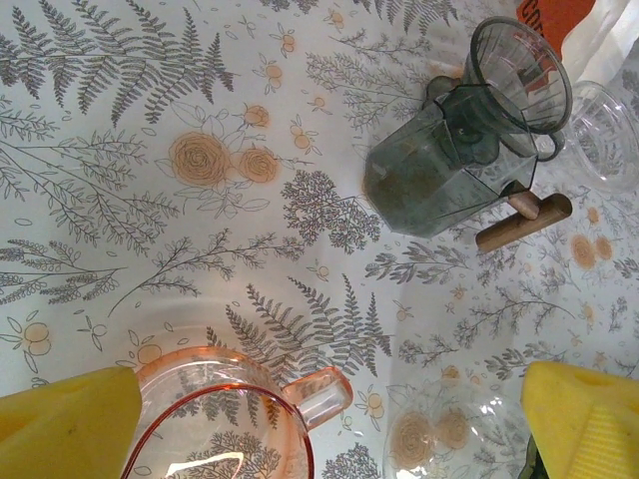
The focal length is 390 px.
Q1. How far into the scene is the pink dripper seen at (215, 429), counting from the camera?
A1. Around 23.1cm.

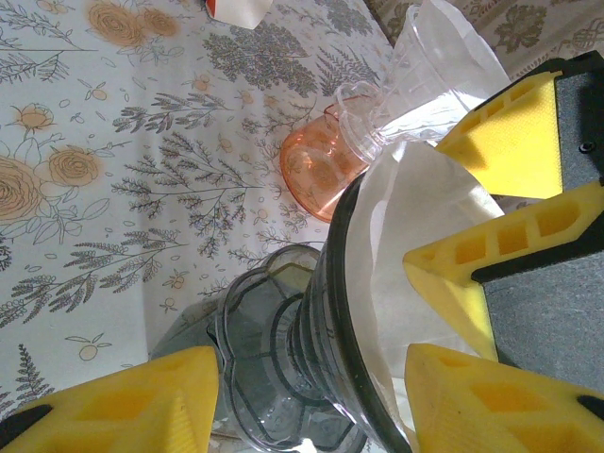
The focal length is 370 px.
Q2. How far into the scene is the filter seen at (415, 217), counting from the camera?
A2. Around 14.0cm.

